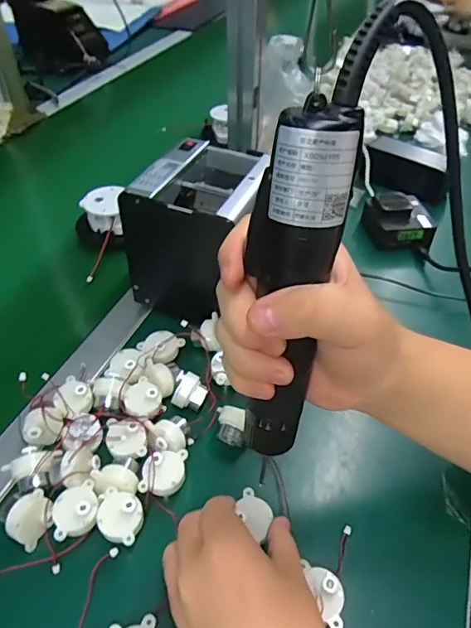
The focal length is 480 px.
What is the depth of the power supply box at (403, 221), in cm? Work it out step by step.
Edges: (360, 221), (434, 221)
True size ≈ 9.6 cm
Size in the image = 434 − 360 = 74 px
Distance from the camera = focal length × true size ÷ size in the image = 480 × 9.6 ÷ 74 = 62.3 cm
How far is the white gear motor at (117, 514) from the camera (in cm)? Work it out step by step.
Edges: (116, 489), (116, 544)
True size ≈ 4.0 cm
Size in the image = 544 − 489 = 55 px
Distance from the camera = focal length × true size ÷ size in the image = 480 × 4.0 ÷ 55 = 34.9 cm
